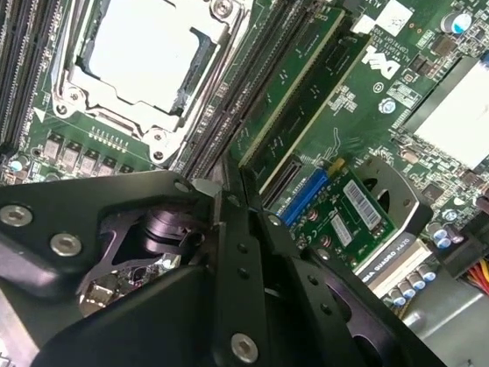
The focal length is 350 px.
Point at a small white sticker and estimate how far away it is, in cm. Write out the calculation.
Pixel: (394, 17)
Opposite edges: (383, 10), (404, 25)
Size in pixels = √((404 - 383)² + (25 - 10)²) = 26 px
Physical size ≈ 1.2 cm
Depth = focal length × physical size / size in pixels = 350 × 1.2 / 26 = 16.2 cm
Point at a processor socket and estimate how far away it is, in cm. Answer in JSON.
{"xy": [143, 49], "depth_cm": 16.0}
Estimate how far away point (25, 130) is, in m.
0.189
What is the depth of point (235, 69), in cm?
17.0
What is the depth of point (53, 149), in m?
0.188
